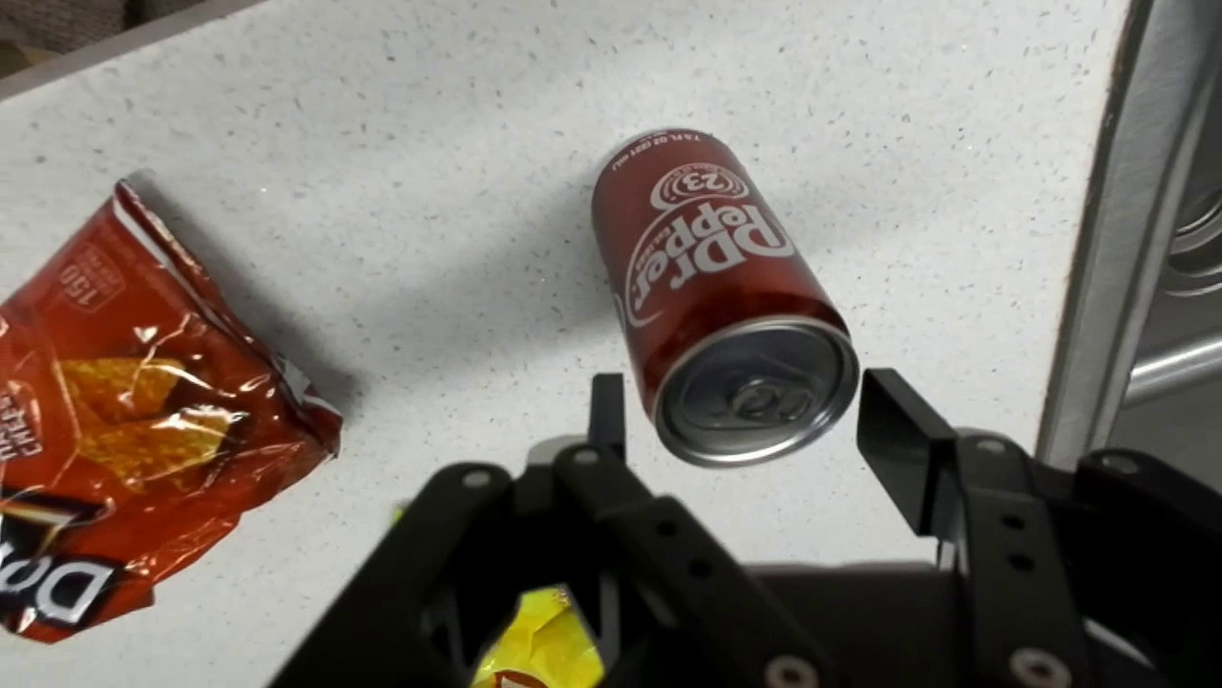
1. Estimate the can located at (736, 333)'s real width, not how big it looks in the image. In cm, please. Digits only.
5.1
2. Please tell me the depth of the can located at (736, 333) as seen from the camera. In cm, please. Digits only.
16.7
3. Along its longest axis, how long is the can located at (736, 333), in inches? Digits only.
4.3
